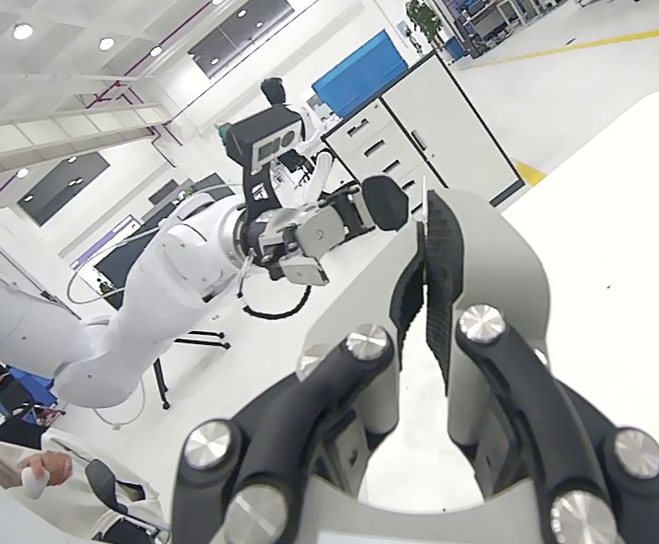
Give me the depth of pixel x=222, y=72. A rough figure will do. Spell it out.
six hundred thirty-four centimetres
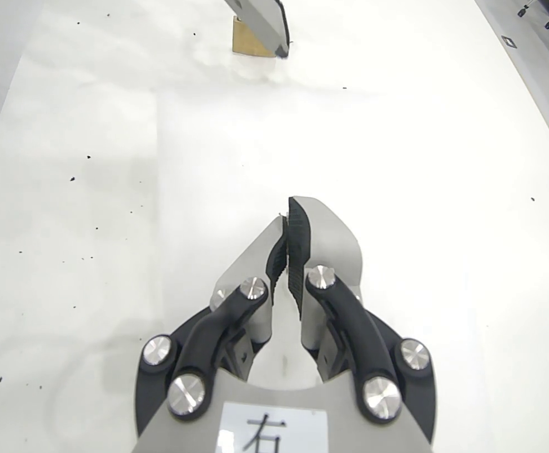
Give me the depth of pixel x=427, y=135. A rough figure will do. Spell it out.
twenty-six centimetres
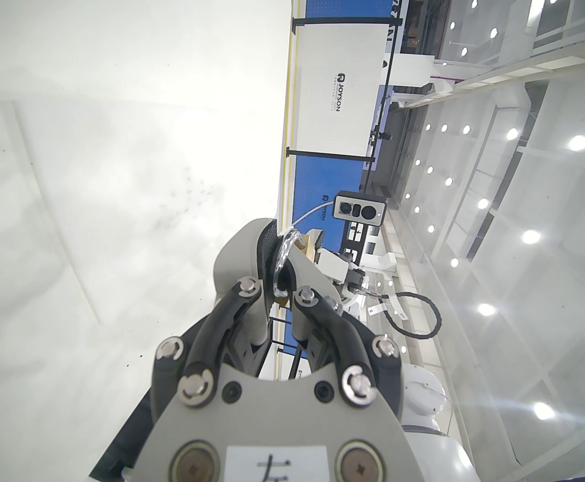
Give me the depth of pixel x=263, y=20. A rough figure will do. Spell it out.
thirty-eight centimetres
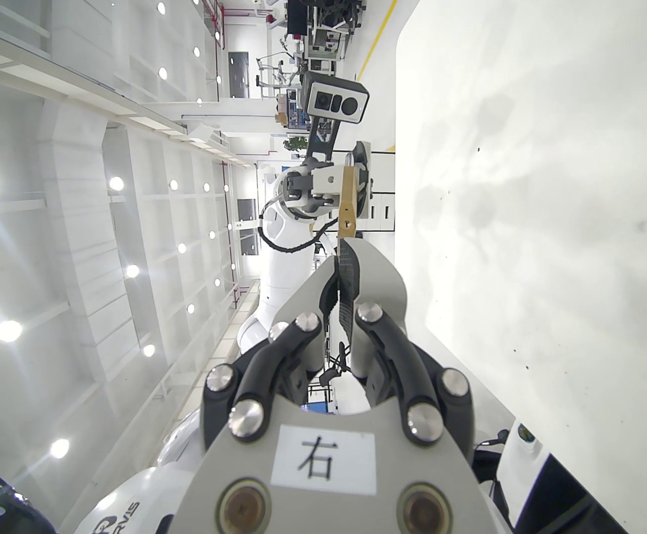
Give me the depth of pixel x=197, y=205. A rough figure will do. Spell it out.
five hundred forty-four centimetres
